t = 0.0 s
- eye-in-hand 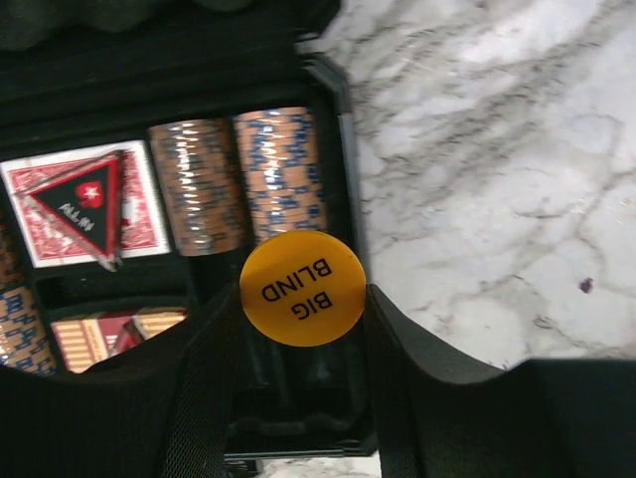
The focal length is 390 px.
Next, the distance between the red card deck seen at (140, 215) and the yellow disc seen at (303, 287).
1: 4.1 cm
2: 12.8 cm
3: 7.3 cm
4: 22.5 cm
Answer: 2
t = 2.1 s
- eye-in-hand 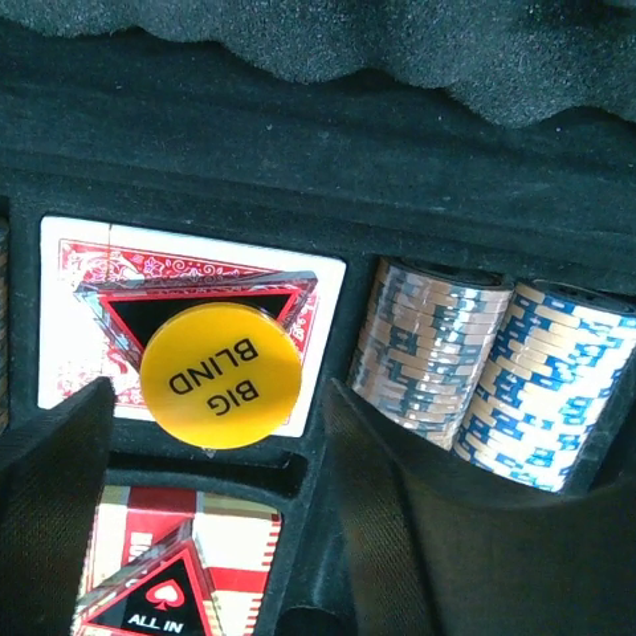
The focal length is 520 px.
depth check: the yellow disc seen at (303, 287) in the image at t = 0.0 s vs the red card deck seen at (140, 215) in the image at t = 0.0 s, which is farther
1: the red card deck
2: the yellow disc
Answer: 1
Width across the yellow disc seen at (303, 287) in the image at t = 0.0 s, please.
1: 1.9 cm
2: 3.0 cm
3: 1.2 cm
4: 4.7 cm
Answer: 4
